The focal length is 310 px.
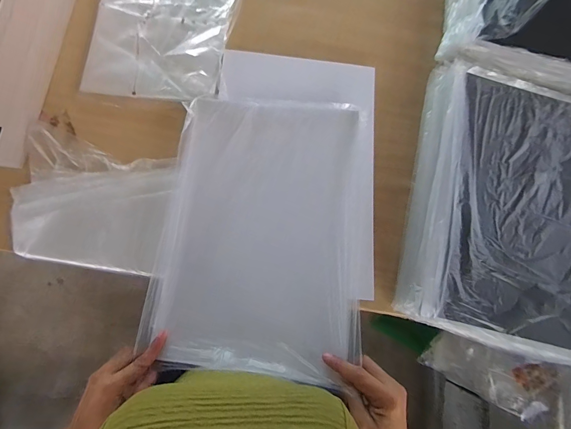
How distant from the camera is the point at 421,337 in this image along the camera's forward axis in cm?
126.1

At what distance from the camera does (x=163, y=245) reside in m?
0.434

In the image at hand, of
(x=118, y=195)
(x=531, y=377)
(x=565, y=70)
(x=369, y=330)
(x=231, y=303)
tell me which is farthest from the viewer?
(x=369, y=330)

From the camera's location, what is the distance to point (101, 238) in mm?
443

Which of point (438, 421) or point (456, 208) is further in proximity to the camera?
point (438, 421)

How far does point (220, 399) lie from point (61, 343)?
1.455 metres

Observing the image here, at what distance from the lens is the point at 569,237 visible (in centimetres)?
45.2

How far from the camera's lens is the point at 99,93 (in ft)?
1.627

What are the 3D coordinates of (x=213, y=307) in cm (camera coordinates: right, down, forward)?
(-9.6, 12.3, 41.3)

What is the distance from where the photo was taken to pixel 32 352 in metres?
1.302

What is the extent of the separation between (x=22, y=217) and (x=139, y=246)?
0.576 feet

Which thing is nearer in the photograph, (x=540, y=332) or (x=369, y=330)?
(x=540, y=332)

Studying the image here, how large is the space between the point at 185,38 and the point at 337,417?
56.8 cm

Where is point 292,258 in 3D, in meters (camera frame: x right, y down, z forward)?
(0.009, 0.060, 0.418)

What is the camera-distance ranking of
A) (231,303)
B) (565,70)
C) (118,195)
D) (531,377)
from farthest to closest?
(531,377) → (565,70) → (118,195) → (231,303)

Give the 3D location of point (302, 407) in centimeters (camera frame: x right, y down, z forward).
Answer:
(1.5, 16.4, 26.3)

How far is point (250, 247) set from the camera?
17.02 inches

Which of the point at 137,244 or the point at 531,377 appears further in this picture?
the point at 531,377

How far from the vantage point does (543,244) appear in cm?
44.8

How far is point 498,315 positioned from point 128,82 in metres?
0.646

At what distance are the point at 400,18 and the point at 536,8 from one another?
0.675ft

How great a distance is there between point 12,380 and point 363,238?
1656mm

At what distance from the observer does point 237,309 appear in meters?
0.409
